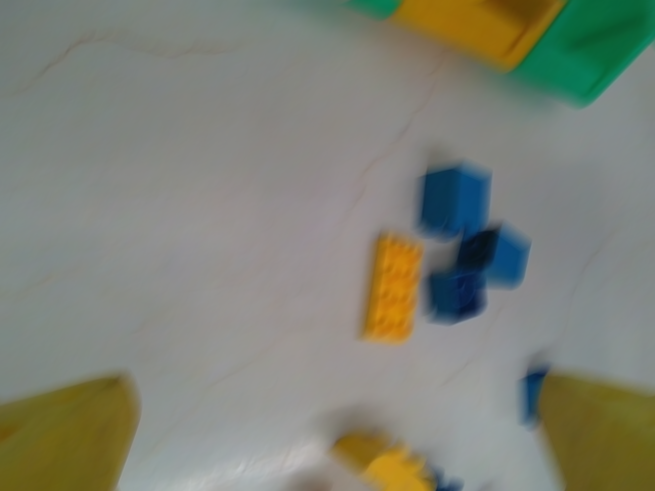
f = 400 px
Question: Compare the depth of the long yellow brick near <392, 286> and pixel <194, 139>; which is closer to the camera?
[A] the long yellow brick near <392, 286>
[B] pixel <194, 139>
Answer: B

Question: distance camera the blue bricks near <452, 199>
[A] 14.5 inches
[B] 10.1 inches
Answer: B

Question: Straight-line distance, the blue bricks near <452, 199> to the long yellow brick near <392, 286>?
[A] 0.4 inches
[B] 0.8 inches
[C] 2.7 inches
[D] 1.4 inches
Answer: C

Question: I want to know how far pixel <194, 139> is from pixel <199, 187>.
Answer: 0.9 inches

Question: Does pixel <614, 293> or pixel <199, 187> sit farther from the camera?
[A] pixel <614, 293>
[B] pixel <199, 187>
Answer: A

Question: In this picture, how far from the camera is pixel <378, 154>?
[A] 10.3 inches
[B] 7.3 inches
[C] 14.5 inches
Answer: A

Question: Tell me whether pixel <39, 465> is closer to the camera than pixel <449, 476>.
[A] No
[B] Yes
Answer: B

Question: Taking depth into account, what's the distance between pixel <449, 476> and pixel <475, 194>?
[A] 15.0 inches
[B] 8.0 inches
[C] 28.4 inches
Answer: B

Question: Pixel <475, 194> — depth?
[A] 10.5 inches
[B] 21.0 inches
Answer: A

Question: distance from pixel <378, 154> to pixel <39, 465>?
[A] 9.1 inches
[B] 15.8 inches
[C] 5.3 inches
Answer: A

